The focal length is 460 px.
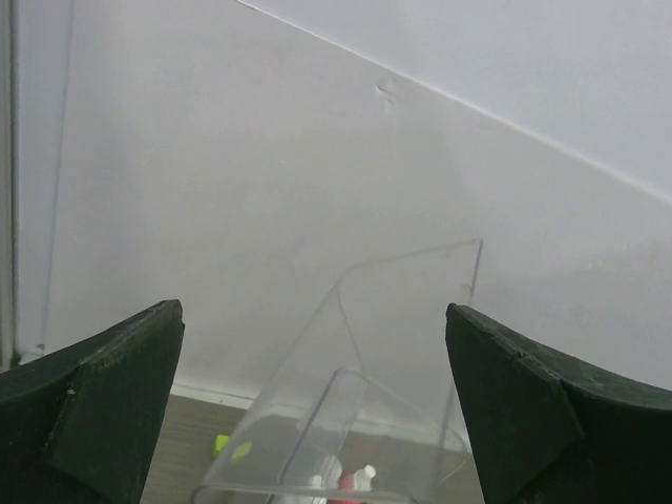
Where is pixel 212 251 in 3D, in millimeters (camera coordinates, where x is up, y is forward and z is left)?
(1, 593, 163)

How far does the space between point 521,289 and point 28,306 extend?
28.09 inches

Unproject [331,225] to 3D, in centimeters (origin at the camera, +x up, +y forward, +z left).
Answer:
(3.4, 57.9, 0.7)

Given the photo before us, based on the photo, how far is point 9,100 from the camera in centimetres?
44.6

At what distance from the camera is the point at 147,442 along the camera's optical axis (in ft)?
0.385

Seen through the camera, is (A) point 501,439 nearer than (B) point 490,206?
Yes

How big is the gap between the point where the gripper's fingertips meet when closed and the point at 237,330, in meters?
0.566

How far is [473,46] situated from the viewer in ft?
1.462

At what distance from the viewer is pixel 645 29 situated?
447 mm

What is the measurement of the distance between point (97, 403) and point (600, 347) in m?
0.845

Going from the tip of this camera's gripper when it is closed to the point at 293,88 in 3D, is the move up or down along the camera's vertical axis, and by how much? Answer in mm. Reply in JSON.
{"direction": "up", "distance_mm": 186}

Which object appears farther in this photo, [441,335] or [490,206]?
[441,335]

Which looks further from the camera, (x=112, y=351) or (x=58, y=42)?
(x=58, y=42)

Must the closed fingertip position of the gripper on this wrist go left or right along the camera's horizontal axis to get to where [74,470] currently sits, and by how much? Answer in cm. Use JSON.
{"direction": "left", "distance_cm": 4.1}

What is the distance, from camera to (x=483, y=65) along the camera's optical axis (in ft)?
1.505

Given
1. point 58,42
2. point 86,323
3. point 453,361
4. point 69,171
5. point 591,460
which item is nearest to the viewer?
point 591,460

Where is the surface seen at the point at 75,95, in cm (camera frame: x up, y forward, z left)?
(16.1, 45.2, 26.7)

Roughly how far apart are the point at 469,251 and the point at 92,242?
1.629ft

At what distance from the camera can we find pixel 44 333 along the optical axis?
66.9 cm

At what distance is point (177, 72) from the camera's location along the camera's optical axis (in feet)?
1.458

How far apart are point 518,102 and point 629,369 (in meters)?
0.587

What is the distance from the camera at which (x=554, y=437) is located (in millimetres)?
82

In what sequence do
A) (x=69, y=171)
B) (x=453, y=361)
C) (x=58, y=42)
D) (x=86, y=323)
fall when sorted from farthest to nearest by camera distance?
(x=86, y=323) > (x=69, y=171) > (x=58, y=42) > (x=453, y=361)

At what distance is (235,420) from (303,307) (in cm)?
24.6

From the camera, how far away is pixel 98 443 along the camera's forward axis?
91 mm

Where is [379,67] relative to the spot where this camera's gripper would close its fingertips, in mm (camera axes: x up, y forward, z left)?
(203, 305, -51)

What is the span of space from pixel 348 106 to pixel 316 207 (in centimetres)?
13.2
